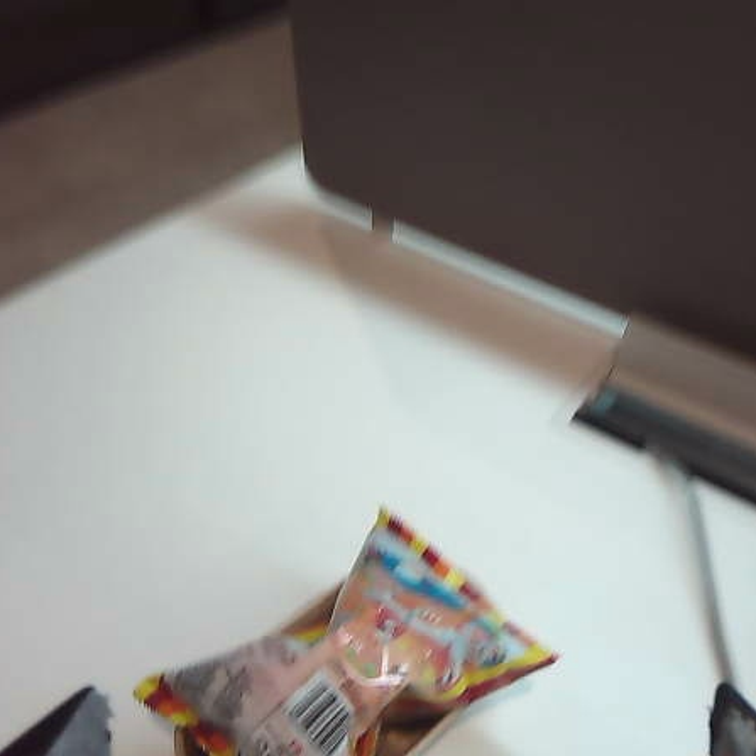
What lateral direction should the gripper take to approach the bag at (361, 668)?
left

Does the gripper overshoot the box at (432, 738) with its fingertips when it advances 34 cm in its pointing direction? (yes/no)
yes

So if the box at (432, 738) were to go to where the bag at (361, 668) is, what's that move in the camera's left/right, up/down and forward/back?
left by 2.9 cm, then up by 6.9 cm, then back by 8.3 cm

